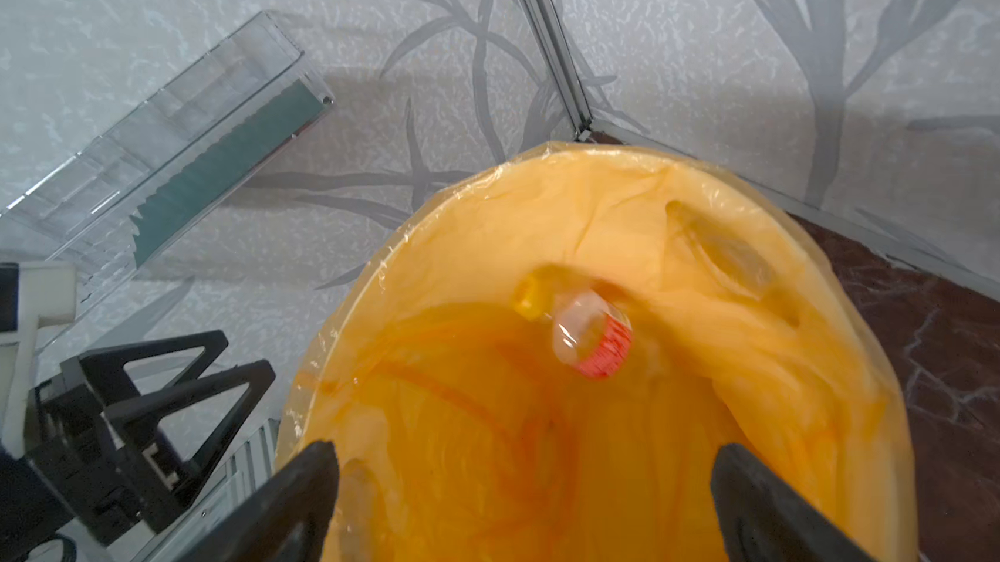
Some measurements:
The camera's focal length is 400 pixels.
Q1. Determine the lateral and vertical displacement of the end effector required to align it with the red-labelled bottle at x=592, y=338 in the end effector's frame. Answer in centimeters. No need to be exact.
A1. It's 6 cm right and 13 cm down in the gripper's frame.

